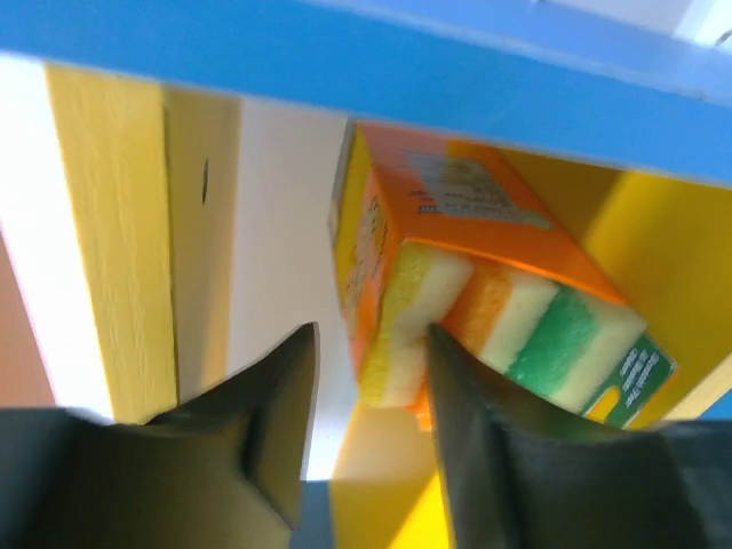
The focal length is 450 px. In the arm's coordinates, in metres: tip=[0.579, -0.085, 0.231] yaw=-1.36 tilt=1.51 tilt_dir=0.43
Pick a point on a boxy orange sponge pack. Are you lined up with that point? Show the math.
Boxy orange sponge pack: at (446, 239)
Where the gripper would land, going straight down: (372, 335)
Error right in the picture ≈ 0.035 m
Error up in the picture ≈ 0.019 m
Picture right, in the arm's axes = (cos(yaw), sin(yaw)) = (cos(-1.36), sin(-1.36)) = (0.209, -0.978)
Picture up, in the arm's axes = (-sin(yaw), cos(yaw)) = (0.978, 0.209)
Move = error right × picture right + error up × picture up = 0.035 × (0.209, -0.978) + 0.019 × (0.978, 0.209) = (0.026, -0.030) m
New position = tip + move = (0.579, -0.085) + (0.026, -0.030) = (0.605, -0.115) m
Length of the move = √(0.026² + (-0.030)²) = 0.040 m
Lined up (within 0.02 m)? 0.040 ≥ 0.02, so no
